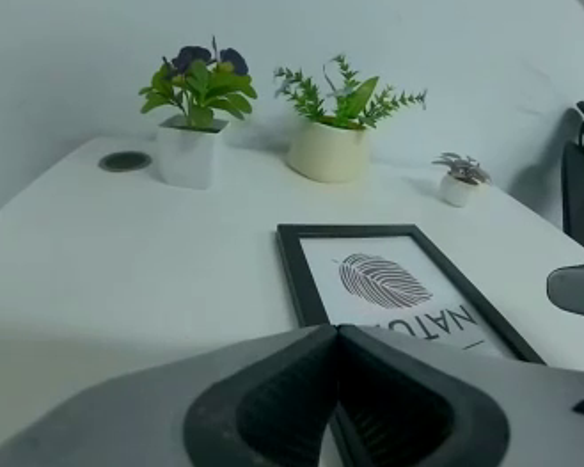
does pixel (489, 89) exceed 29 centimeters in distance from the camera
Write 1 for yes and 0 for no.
1

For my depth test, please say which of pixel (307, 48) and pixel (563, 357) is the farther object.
pixel (307, 48)

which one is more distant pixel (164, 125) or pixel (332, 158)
pixel (332, 158)

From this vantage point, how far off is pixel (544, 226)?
approximately 37.3 centimeters

